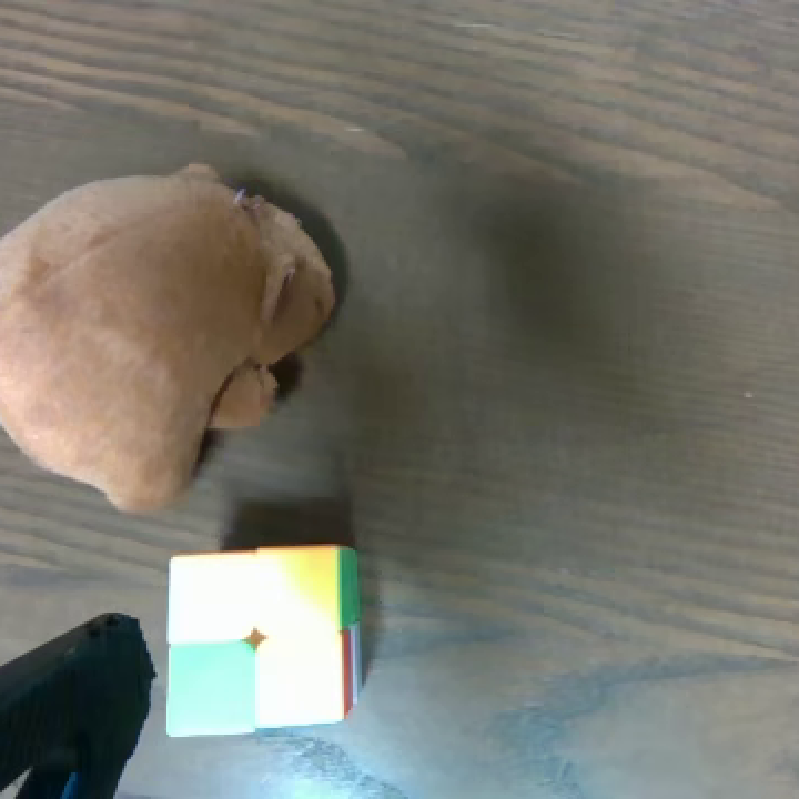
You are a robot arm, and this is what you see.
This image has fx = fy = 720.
What's the grasp width for the brown plush toy located at (x=125, y=314) in cm?

9.8 centimetres

How far apart, point to point, are the brown plush toy located at (x=125, y=314) and the small coloured puzzle cube located at (x=263, y=602) in cm?

8.8 centimetres

What's the distance from my viewpoint to the brown plush toy located at (x=125, y=314) in cm?

19.2 centimetres

